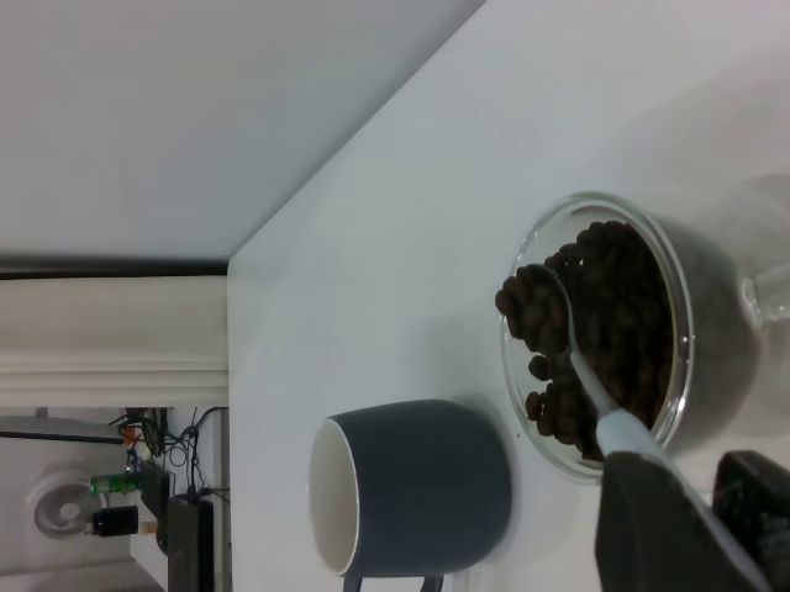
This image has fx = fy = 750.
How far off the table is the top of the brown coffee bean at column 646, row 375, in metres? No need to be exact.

0.07m

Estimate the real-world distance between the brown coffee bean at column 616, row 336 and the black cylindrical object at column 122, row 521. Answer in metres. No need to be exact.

2.43m

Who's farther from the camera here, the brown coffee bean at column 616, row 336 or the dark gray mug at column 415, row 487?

the dark gray mug

